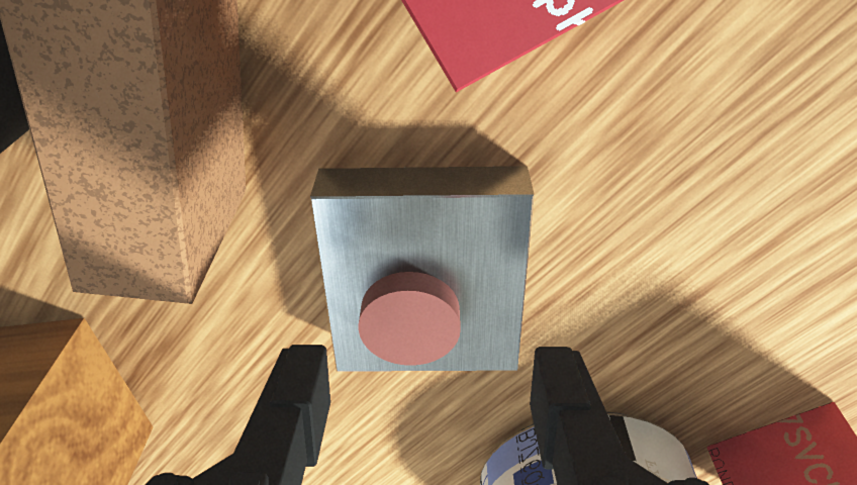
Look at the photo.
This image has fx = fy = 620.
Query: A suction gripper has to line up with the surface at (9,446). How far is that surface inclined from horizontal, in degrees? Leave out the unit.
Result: 90
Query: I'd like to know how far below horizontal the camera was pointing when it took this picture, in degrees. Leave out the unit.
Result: 54
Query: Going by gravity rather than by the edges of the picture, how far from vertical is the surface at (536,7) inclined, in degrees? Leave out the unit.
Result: 90
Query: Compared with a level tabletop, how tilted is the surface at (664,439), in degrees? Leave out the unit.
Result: 89
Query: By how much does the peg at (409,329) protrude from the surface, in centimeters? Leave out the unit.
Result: 0.8
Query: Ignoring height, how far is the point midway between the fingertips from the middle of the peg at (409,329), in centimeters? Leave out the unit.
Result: 0.8
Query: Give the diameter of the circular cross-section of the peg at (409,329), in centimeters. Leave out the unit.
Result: 3.0
